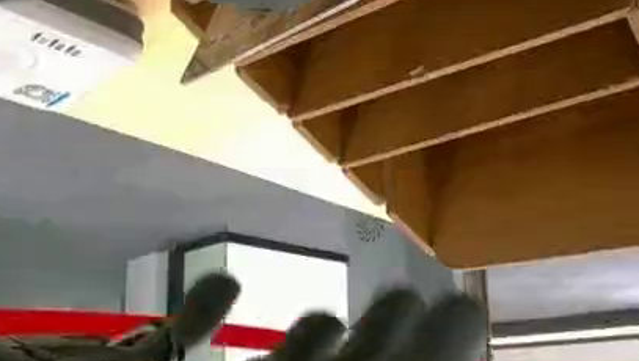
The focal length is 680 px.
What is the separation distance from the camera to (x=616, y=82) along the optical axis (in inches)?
6.75

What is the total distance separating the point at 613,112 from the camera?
0.222m

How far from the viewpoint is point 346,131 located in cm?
22.5

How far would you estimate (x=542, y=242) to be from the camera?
22.6 centimetres

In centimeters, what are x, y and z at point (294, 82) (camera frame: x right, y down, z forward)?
(-0.8, -3.0, 21.3)

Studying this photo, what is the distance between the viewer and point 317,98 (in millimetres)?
204

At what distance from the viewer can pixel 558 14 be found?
0.162 metres

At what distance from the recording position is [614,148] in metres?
0.218

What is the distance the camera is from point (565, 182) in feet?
0.745

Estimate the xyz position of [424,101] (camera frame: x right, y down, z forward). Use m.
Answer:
(0.032, -0.024, 0.209)

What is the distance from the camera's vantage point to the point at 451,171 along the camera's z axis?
0.843 feet
